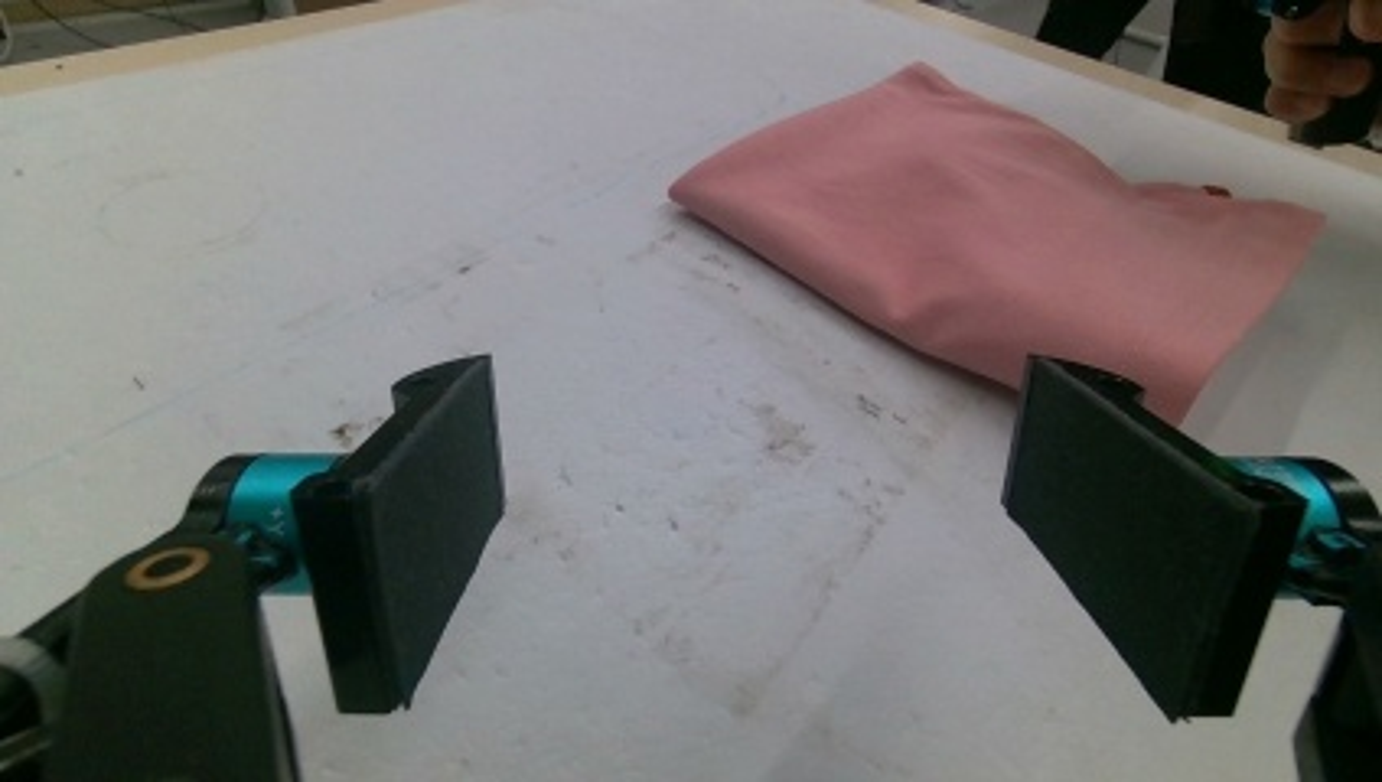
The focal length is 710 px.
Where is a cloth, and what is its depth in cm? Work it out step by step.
Position in the image: (992, 229)
Opposite edges: (737, 140), (1247, 331)
Apparent span = sqrt((1247 - 737)**2 + (331 - 140)**2) = 545 px
Physical span ~ 18.3 cm
Distance from the camera = focal length * physical span / apparent span = 710 * 18.3 / 545 = 23.8 cm
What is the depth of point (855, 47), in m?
0.454
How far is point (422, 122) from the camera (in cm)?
30.8
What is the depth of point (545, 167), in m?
0.292
